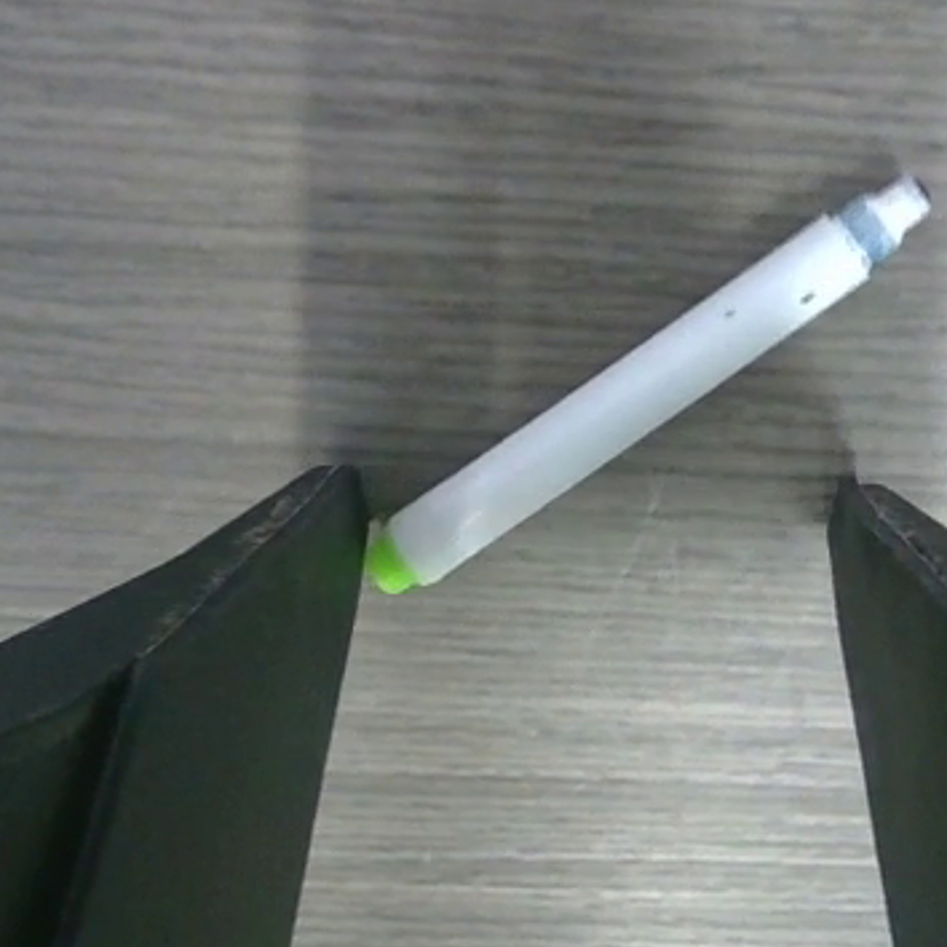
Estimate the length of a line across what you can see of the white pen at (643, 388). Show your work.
Real size ≈ 8.2 cm
Edges: (372, 578), (924, 192)
Size in pixels = √((924 - 372)² + (578 - 192)²) = 674 px
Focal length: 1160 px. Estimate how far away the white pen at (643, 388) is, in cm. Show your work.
Distance from the camera = focal length × real size / size in pixels = 1160 × 8.2 / 674 = 14.1 cm
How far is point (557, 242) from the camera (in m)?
0.14
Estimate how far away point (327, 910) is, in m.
0.18
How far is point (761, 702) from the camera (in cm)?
16.4
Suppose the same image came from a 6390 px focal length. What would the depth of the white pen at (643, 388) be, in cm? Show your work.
Distance from the camera = focal length × real size / size in pixels = 6390 × 8.2 / 674 = 77.7 cm
